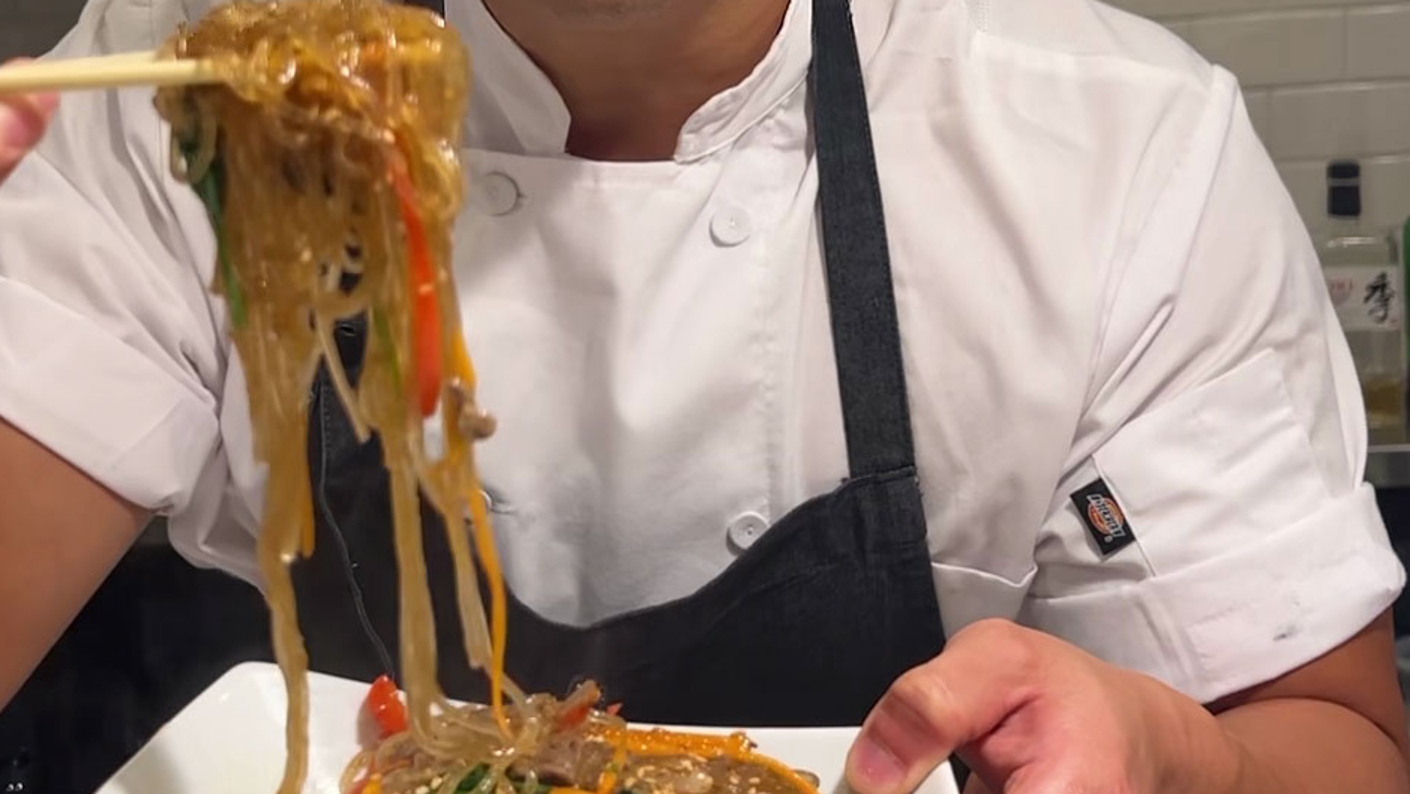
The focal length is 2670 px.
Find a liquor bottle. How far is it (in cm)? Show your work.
Pixel: (1365, 299)
Opposite edges: (1338, 161), (1394, 439)
Size in pixels = sqrt((1394 - 1338)^2 + (439 - 161)^2) = 284 px
True size ≈ 19.5 cm
Distance = focal length * true size / size in pixels = 2670 * 19.5 / 284 = 183.3 cm
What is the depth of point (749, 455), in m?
1.049
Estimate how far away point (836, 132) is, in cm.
106.3
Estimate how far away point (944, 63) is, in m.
1.081
